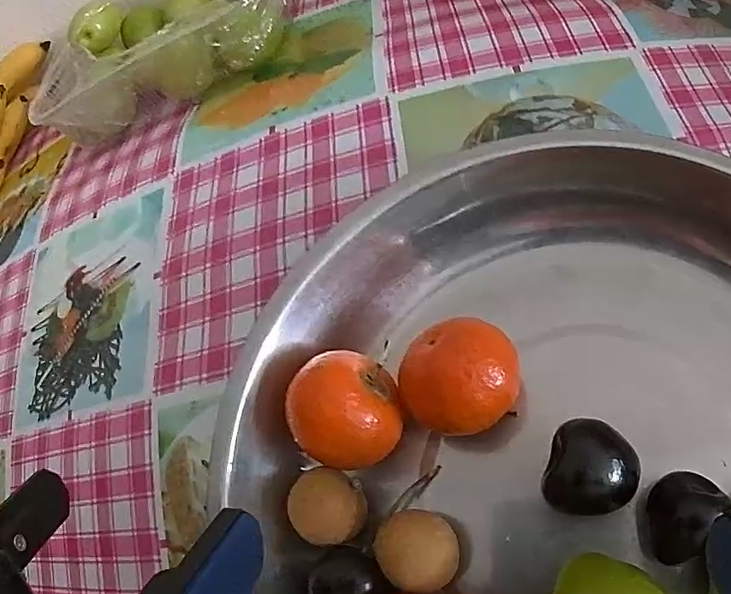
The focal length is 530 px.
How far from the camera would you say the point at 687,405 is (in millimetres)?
145

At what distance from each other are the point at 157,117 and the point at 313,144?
14.2cm

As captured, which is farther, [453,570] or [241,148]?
[241,148]

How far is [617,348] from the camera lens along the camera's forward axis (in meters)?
0.161

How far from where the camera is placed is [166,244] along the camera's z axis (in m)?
0.257

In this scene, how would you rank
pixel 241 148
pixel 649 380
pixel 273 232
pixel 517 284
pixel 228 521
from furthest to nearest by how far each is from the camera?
1. pixel 241 148
2. pixel 273 232
3. pixel 517 284
4. pixel 649 380
5. pixel 228 521

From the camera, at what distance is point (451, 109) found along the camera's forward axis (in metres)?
0.230

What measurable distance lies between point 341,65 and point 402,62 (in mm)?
36

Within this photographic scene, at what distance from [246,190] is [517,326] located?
14.8 centimetres

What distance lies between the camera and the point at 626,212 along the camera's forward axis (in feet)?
0.554

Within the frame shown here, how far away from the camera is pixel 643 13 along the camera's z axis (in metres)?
0.225

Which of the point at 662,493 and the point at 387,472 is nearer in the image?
the point at 662,493

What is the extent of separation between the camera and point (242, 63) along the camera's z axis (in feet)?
0.926

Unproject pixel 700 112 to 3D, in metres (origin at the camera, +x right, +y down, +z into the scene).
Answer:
(0.142, -0.088, 0.190)

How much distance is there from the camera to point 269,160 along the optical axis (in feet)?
0.835

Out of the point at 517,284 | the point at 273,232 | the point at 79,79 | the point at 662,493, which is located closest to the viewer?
the point at 662,493

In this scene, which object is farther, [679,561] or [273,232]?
[273,232]

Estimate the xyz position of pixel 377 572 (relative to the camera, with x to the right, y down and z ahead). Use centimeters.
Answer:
(0.1, 8.0, 13.9)

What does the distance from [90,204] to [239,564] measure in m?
0.277

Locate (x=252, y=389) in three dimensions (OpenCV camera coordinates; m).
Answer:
(-0.037, 0.029, 0.166)

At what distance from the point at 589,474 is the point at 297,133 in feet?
0.677

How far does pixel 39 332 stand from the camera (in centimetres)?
27.3

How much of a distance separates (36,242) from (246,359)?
246 millimetres
